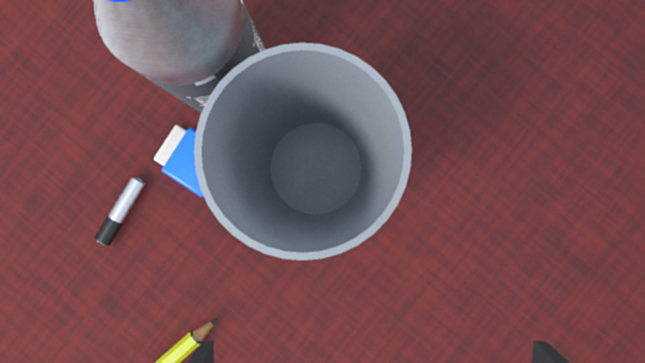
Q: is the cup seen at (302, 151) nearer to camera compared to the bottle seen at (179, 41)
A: No.
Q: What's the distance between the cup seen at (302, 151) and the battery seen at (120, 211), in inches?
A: Just about 4.6 inches.
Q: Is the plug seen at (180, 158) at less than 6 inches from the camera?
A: No.
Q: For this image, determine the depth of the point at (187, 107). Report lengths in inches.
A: Its depth is about 13.3 inches.
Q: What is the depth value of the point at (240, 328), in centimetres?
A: About 33.1 centimetres.
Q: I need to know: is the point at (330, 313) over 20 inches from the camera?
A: No.
